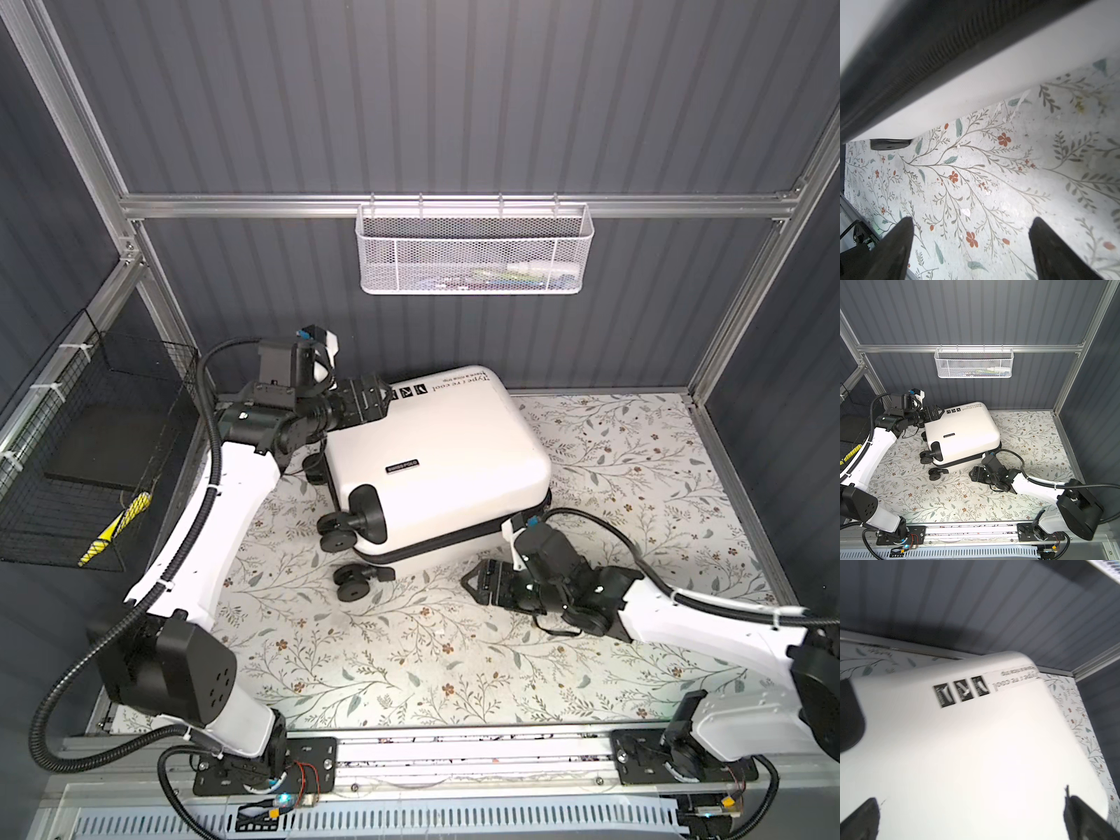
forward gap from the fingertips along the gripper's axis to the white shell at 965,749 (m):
0.10
